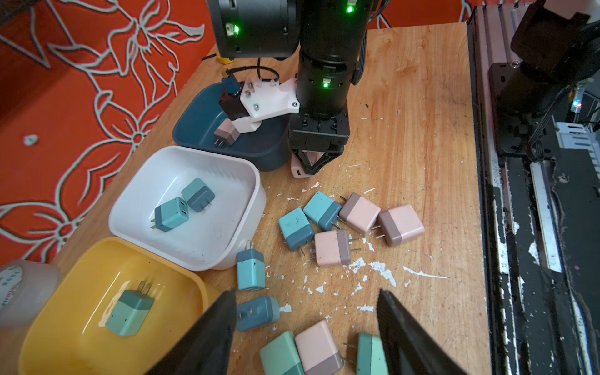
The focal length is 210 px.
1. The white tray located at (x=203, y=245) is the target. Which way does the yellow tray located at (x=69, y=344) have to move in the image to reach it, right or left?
right
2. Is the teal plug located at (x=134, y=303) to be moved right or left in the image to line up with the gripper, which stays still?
right
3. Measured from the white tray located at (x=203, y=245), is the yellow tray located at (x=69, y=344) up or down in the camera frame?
down
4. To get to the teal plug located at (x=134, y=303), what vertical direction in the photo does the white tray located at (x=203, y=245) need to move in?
down
